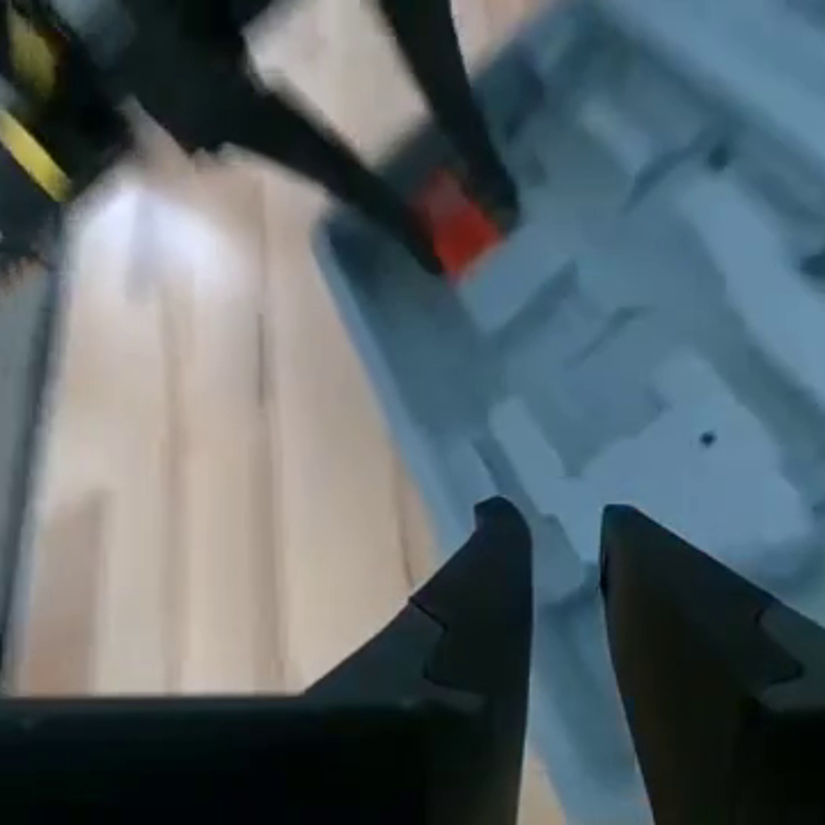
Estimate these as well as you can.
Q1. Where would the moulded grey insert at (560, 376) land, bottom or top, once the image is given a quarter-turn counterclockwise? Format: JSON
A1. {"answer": "top"}

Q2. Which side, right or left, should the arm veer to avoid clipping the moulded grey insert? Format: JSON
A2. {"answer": "left"}

